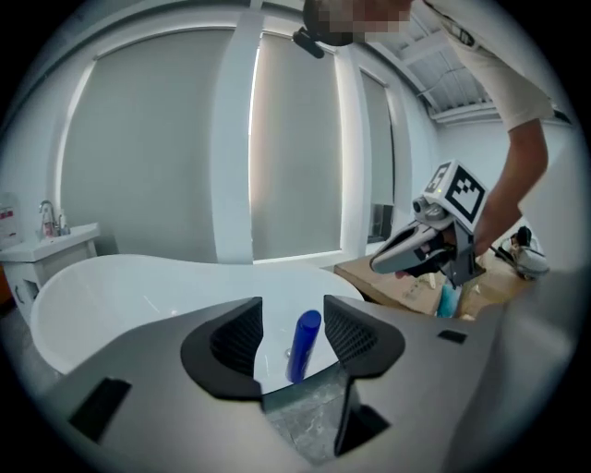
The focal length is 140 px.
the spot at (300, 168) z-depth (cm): 96.5
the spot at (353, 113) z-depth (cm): 94.7
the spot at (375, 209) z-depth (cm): 153.8
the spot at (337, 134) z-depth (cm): 104.7
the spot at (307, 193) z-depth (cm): 101.8
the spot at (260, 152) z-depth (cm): 84.1
